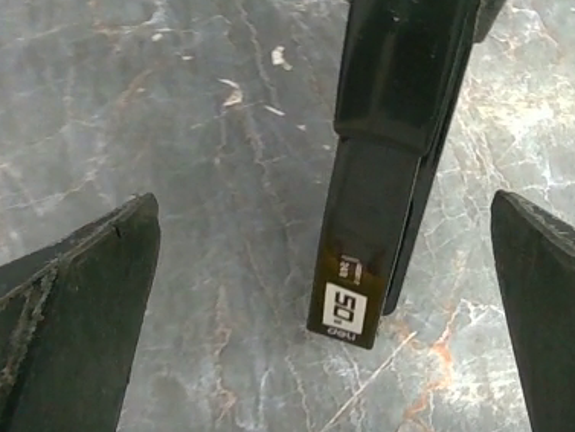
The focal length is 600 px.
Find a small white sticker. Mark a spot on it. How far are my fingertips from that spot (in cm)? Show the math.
Where the fingertips would meet: pixel (323, 212), depth ≈ 14.9 cm
Small white sticker: pixel (345, 307), depth ≈ 18.8 cm
Ahead = object depth - fingertip depth = 18.8 - 14.9 = 3.9 cm
Right of the fingertips ≈ 0.6 cm
Down from the fingertips ≈ 3.5 cm
Straight-line distance = √(ahead² + right² + down²) = √(3.9² + 0.6² + 3.5²) = 5.3 cm
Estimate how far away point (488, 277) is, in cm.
23.3
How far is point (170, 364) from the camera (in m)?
0.226
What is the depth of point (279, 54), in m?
0.249
